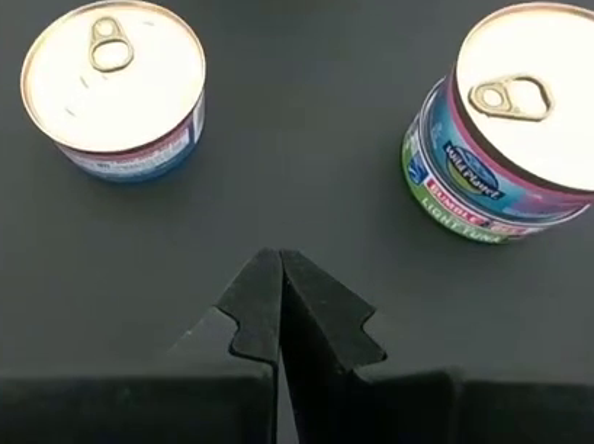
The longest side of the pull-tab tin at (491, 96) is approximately 3.4cm.
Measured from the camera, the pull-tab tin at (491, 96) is 18.2cm away.
